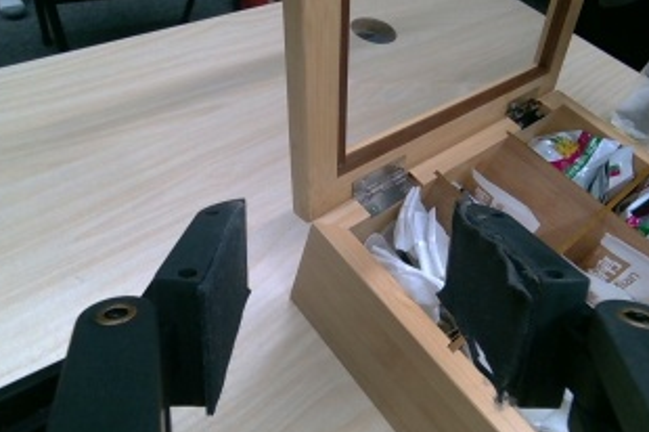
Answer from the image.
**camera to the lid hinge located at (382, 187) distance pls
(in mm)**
Its depth is about 231 millimetres.

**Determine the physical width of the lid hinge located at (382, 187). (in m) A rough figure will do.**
About 0.02 metres across.

